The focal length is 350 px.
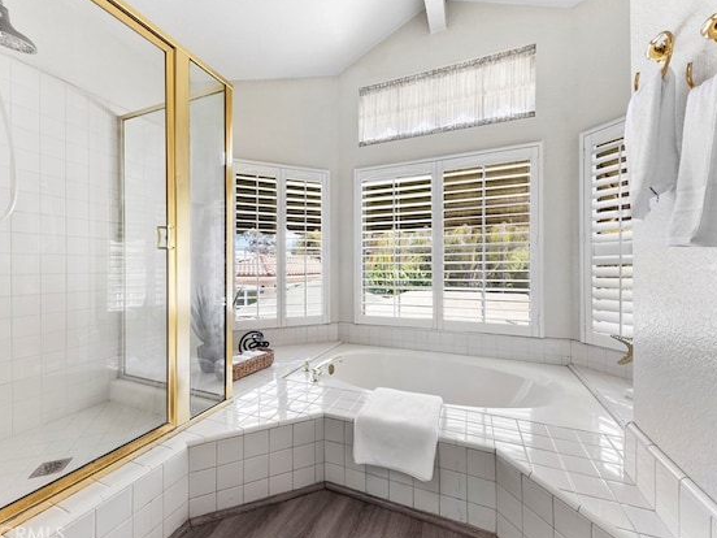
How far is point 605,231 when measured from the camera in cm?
218

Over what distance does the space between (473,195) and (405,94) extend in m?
1.05

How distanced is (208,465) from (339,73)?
3095 millimetres

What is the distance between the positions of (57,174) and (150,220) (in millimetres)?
511

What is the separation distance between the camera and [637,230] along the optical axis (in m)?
1.14

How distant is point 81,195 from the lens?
1693 millimetres

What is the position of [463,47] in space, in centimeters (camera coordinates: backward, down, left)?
(-270, -170, -80)

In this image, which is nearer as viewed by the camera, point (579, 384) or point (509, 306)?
point (579, 384)

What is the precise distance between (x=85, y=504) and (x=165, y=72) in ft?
5.63

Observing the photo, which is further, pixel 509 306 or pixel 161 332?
pixel 509 306

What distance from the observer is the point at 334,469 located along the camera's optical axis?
1684 mm

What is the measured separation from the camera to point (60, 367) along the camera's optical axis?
175cm

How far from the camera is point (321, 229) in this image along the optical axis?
3.07m

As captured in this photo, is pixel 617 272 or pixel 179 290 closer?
pixel 179 290

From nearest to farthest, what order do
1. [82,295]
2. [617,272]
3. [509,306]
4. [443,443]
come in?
[443,443] → [82,295] → [617,272] → [509,306]

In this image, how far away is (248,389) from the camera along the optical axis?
6.63 feet

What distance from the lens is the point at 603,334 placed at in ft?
7.27

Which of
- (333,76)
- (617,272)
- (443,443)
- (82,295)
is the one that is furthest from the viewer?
(333,76)

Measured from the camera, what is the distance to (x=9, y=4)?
4.33 ft

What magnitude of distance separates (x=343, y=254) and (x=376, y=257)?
1.07 feet

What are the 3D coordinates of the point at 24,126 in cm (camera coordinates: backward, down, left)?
(-156, -66, 155)

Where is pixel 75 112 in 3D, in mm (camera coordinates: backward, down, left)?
(-1780, -819, 1481)

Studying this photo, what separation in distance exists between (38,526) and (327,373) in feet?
5.46
